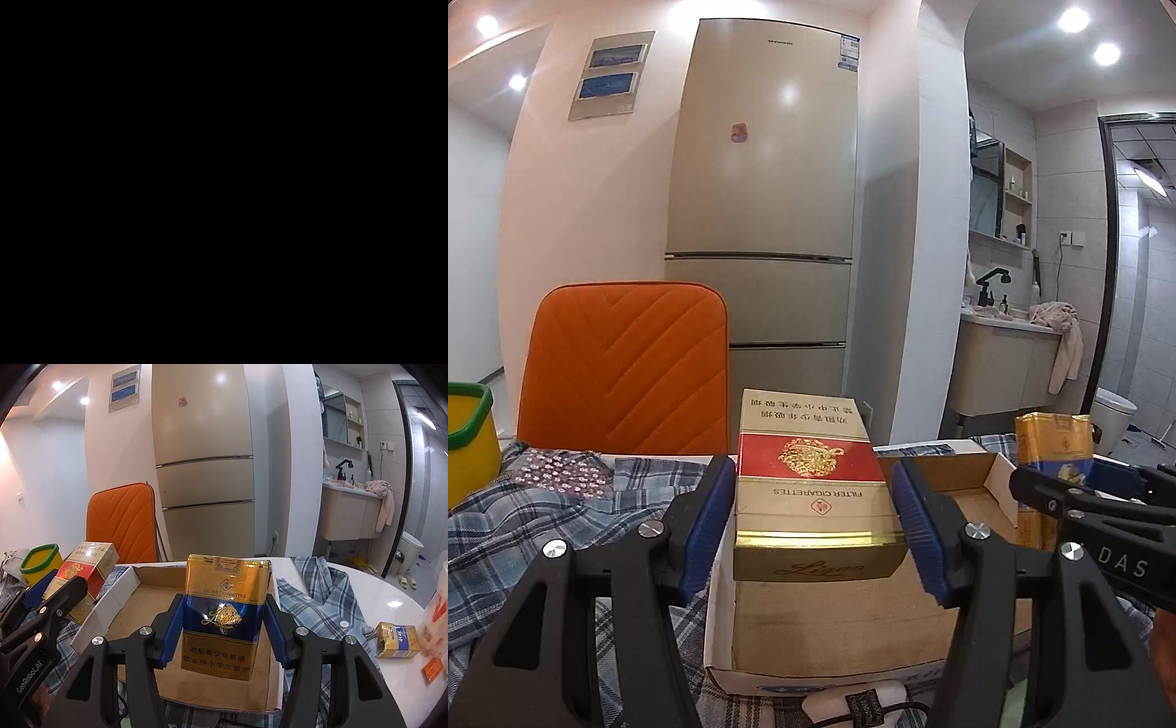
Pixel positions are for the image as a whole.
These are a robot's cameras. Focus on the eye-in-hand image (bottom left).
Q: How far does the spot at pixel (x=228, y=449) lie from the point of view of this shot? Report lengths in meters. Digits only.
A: 0.759
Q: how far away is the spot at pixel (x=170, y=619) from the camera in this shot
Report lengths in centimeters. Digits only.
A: 8.7
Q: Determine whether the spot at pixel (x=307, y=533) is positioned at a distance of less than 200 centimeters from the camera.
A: yep
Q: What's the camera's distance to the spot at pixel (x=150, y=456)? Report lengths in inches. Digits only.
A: 45.6
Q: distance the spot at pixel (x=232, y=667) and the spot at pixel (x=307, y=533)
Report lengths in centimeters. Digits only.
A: 116.7
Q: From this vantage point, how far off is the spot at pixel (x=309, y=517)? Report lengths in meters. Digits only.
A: 1.034
